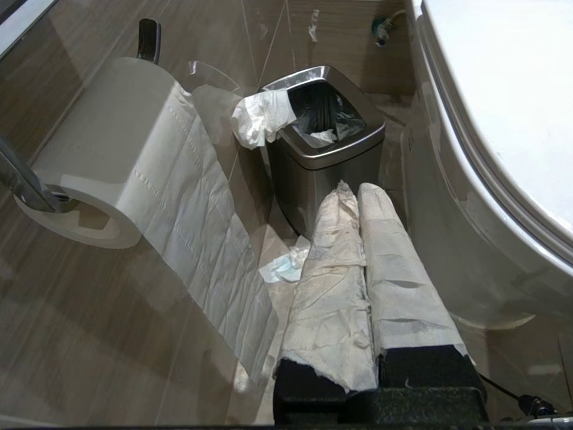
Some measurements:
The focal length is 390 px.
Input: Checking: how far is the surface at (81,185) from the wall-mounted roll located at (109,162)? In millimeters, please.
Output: 19 millimeters
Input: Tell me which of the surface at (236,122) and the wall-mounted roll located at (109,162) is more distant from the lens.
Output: The surface at (236,122)
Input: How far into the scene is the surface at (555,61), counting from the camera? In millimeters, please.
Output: 461 millimeters
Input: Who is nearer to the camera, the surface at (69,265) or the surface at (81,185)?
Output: The surface at (81,185)
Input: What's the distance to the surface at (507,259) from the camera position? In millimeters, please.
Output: 419 millimeters
